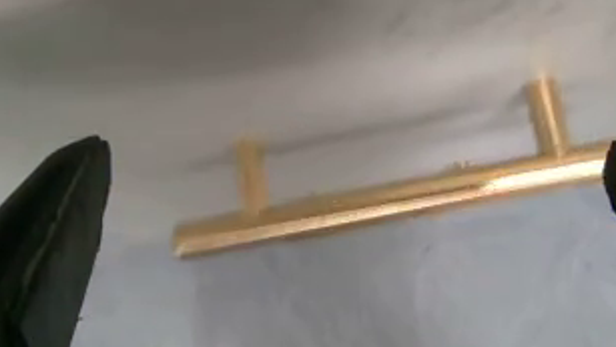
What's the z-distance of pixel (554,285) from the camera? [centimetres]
About 62.5 centimetres.
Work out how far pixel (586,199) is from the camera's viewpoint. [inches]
Approximately 24.2 inches.
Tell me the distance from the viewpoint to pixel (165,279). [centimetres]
67.0 centimetres from the camera.
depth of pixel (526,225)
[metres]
It's 0.627 metres away.
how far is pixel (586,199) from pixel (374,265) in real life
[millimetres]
Roughly 209 millimetres in a straight line.
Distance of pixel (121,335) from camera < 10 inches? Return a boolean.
False
